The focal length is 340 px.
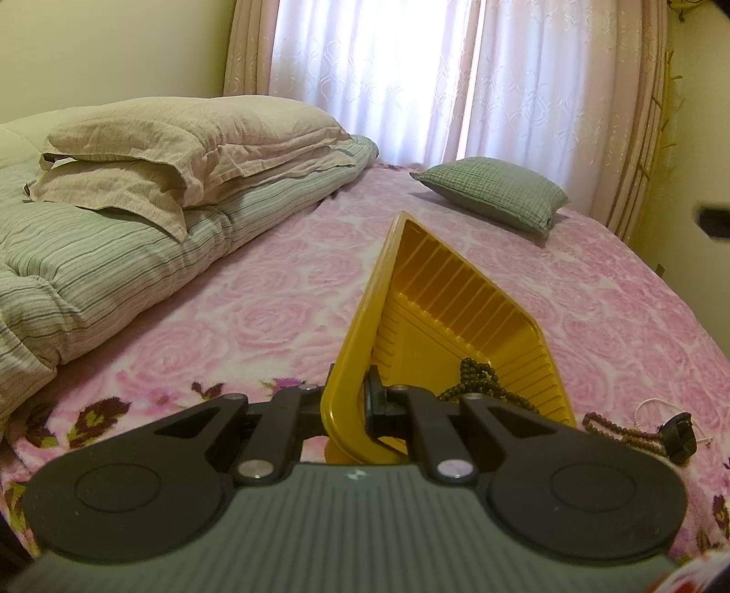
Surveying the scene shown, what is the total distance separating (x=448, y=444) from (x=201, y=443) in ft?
0.173

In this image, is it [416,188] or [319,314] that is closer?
[319,314]

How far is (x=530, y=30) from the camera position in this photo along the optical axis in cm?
129.5

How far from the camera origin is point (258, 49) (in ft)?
5.442

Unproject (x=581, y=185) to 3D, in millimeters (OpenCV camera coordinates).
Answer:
(1311, -596, 1603)

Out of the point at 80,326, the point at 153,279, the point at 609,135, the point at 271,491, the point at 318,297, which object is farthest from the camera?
the point at 609,135

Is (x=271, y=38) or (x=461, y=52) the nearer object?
(x=461, y=52)

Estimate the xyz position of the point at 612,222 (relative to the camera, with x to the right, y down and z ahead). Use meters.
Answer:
(1.560, -0.398, 1.610)

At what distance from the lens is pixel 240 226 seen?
0.473 meters

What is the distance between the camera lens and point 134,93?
1244 mm

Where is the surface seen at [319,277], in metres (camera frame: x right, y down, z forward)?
(-0.051, -0.016, 0.480)

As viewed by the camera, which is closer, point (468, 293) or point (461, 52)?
point (468, 293)

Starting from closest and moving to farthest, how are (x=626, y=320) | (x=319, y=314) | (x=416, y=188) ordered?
(x=319, y=314) < (x=626, y=320) < (x=416, y=188)

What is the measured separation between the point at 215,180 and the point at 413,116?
164.1 centimetres

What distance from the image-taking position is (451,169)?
37.18 inches

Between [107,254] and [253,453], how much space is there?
0.989 feet

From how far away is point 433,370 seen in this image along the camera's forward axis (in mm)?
285

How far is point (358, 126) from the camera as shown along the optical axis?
1820mm

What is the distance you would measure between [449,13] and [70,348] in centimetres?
209.3

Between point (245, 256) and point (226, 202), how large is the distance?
9.1 centimetres

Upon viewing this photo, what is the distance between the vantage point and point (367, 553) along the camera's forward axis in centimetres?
3.8

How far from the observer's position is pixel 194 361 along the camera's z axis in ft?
0.976

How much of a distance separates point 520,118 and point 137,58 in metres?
2.059
